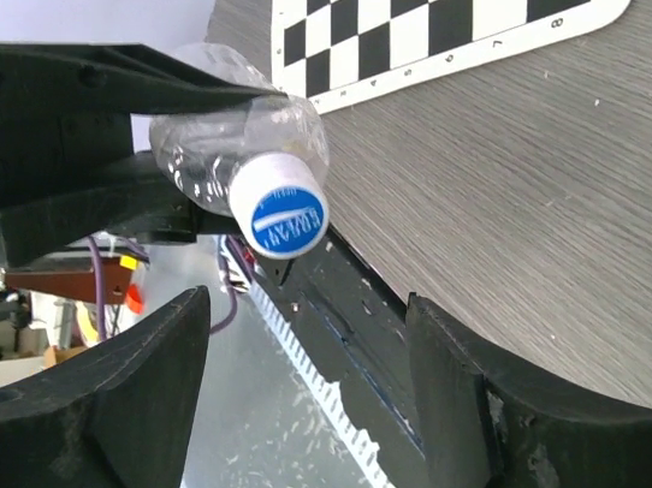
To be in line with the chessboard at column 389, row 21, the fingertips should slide 0.056 m to the right.
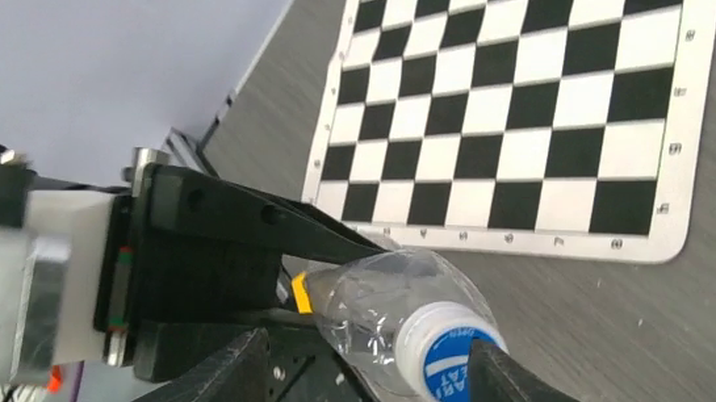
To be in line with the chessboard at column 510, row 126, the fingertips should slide 0.100 m to the right.
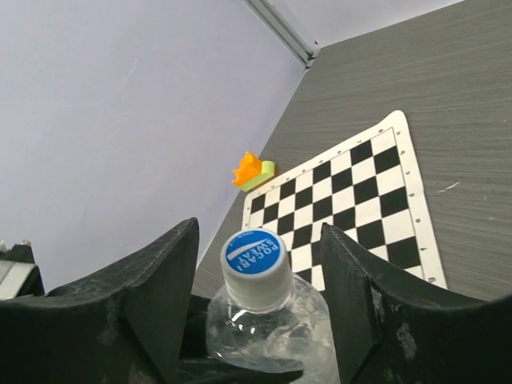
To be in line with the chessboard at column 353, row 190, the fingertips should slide 0.130 m to the right.
